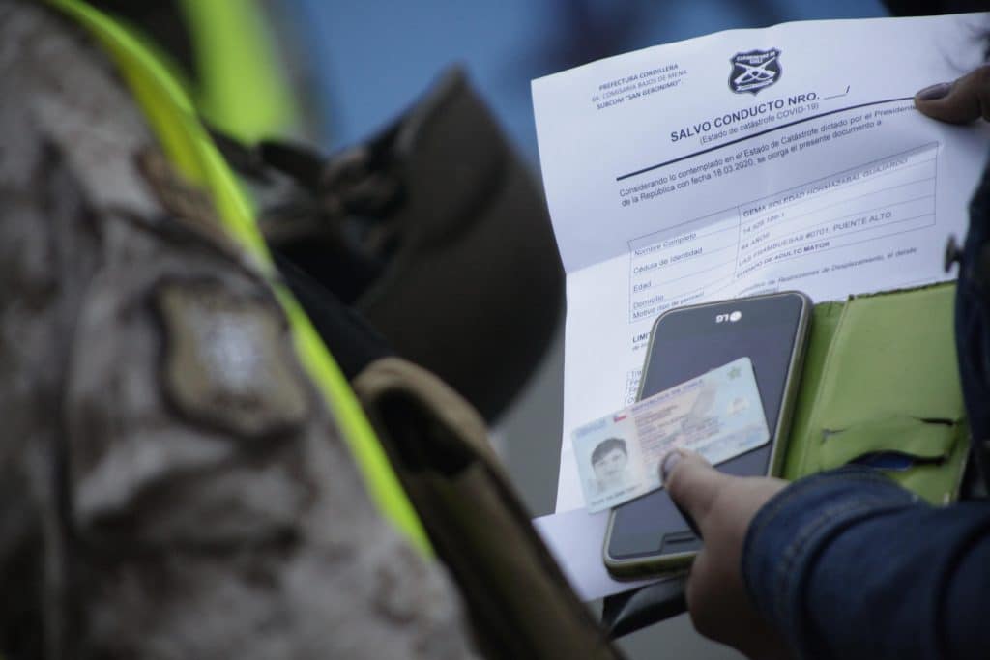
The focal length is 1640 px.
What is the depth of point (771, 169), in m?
0.883
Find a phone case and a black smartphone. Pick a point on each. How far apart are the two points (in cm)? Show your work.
Phone case: pixel (861, 411), depth ≈ 76.2 cm
Black smartphone: pixel (690, 358), depth ≈ 83.2 cm
Offset in the image plane ≈ 7.5 cm
Depth offset = 83.2 − 76.2 = 7.0 cm
Straight-line distance = √(offset in the image plane² + depth offset²) = √(7.5² + 7.0²) = 10.3 cm
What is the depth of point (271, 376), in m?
0.554
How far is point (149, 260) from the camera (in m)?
0.555
